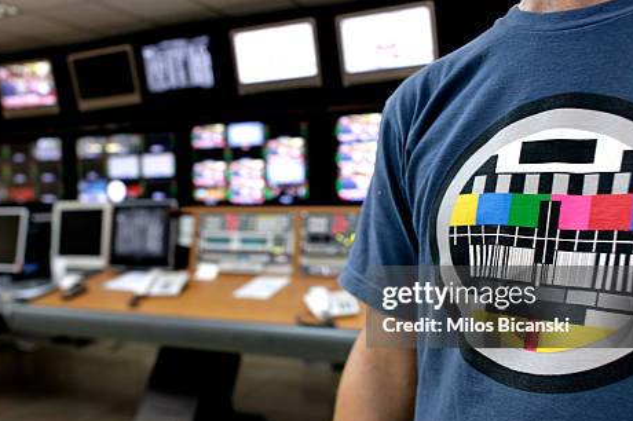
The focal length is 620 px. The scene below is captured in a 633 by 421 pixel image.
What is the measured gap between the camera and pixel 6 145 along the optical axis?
5.28 m

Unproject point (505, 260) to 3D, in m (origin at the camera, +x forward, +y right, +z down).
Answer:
(0.54, 0.16, 0.04)

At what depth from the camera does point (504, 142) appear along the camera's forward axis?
21.2 inches

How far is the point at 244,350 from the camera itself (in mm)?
2352

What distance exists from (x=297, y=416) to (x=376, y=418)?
9.17 ft

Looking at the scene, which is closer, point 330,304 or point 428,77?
point 428,77

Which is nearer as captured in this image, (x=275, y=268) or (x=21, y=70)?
(x=275, y=268)

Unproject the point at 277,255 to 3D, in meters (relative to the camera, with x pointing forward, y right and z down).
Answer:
(2.99, -0.19, 0.22)

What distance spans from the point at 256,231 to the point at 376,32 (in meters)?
1.71

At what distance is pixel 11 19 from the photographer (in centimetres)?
474

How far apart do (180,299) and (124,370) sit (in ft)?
5.84

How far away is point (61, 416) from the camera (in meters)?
3.34

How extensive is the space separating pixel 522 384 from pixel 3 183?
18.6 feet

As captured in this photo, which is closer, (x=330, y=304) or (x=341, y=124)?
(x=330, y=304)

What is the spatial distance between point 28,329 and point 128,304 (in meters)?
0.54

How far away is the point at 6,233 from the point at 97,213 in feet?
2.36

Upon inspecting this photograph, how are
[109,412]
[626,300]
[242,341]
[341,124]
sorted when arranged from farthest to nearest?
[341,124] → [109,412] → [242,341] → [626,300]

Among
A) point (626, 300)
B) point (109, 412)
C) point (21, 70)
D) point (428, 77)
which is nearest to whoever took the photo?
point (626, 300)

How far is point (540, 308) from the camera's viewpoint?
51 centimetres

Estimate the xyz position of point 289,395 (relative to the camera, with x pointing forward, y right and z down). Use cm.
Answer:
(365, -16, 110)

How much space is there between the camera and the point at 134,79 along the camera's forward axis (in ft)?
15.6

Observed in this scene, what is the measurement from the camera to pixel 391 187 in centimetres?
66

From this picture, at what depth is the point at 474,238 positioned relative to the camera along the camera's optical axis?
55 cm
